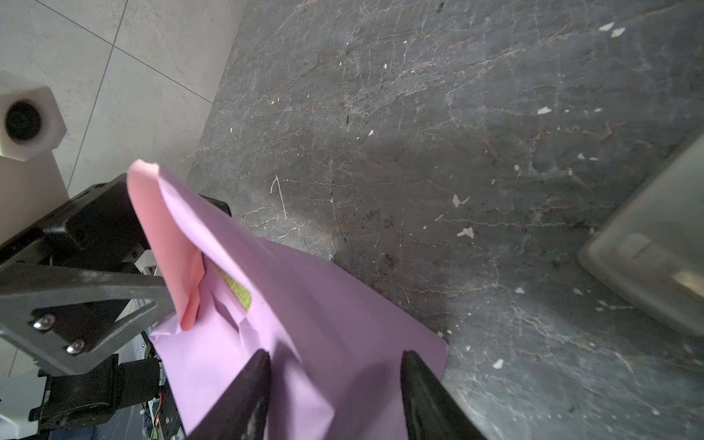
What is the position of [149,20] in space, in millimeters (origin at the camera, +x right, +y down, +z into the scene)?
(-394, -394, 518)

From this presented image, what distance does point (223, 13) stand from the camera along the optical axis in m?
0.60

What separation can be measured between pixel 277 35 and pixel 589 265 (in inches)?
19.74

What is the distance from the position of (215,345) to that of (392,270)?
0.14 meters

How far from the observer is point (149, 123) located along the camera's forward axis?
566 mm

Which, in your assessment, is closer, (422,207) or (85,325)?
(85,325)

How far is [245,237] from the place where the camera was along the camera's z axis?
0.314 ft

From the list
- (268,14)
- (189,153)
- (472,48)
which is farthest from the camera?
(189,153)

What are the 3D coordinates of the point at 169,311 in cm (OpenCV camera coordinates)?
(-9.5, 4.8, 14.0)

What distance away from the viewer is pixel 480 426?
15.4 centimetres

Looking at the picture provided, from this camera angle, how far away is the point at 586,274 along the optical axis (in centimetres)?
13.8

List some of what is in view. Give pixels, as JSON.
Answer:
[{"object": "folded paper", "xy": [343, 323]}, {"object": "box", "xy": [239, 290]}]

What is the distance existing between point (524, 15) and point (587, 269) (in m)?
0.17

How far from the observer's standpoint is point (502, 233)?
0.547 feet

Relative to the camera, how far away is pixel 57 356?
0.13 metres

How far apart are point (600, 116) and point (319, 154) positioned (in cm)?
23.6

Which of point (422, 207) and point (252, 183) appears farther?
point (252, 183)

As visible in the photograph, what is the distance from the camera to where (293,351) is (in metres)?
0.08
